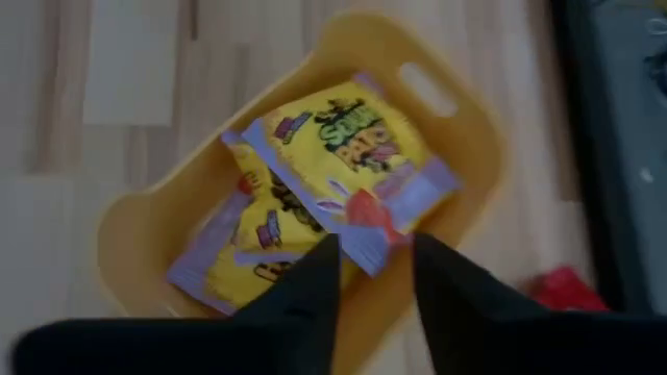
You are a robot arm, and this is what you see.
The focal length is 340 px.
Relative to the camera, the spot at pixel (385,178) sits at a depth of 146 millimetres.
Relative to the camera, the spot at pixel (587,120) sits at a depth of 220 millimetres.
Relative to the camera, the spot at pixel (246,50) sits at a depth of 194 millimetres.
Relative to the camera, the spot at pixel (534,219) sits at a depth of 212 millimetres.
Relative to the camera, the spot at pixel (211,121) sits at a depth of 182 millimetres.
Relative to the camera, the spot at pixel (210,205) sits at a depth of 161 millimetres.
